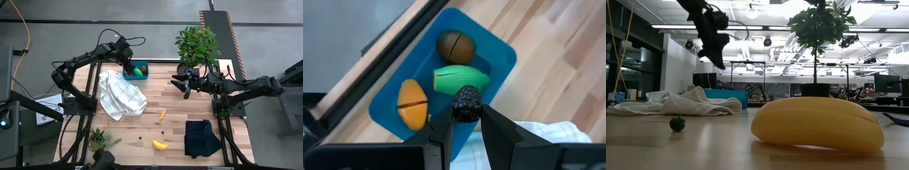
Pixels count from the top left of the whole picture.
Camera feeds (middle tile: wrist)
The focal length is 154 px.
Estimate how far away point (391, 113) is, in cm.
21.5
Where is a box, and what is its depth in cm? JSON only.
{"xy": [493, 45], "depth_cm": 23.4}
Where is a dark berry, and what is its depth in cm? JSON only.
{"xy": [468, 104], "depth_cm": 10.1}
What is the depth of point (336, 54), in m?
1.038
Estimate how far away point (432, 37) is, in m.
0.230
